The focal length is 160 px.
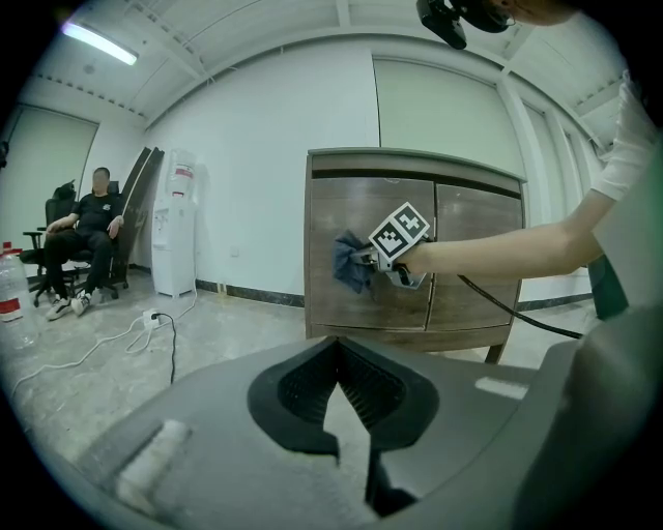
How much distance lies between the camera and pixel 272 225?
1.024 meters

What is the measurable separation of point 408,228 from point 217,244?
1.393m

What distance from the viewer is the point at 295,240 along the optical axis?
39.76 inches

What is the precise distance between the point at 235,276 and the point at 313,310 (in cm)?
95.8

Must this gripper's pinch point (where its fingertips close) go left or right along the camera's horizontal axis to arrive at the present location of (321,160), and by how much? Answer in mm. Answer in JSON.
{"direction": "left", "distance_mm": 38}

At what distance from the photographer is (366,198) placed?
1.350 feet

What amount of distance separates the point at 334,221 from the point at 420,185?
26.4 cm

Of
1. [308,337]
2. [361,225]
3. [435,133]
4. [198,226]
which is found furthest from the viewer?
[198,226]

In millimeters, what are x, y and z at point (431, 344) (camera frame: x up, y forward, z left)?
(-261, 410, -315)

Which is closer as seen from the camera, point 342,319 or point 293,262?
point 342,319

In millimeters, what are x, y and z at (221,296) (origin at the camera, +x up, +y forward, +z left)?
(-289, 1118, 914)

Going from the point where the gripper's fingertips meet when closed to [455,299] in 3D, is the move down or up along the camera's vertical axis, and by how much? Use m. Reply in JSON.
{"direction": "down", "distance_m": 0.059}

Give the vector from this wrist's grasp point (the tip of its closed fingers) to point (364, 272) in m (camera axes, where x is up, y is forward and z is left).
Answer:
(0.025, 0.282, -0.075)

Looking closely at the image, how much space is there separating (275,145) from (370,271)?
118.8cm

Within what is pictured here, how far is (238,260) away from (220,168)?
0.836m

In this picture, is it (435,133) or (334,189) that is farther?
(435,133)

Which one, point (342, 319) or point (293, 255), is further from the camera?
point (293, 255)

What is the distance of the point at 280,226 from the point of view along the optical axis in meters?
1.016

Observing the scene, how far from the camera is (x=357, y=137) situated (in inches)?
34.83

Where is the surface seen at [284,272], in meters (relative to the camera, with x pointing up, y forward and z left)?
(-0.076, 1.044, 0.325)

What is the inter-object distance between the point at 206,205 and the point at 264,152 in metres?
0.686

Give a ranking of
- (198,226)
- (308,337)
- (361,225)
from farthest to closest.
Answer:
(198,226) > (308,337) > (361,225)

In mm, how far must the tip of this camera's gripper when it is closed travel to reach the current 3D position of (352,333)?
392

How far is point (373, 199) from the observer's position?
40.8 centimetres

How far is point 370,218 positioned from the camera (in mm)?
409

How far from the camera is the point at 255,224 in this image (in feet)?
3.427

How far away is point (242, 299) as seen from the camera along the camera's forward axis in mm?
1107
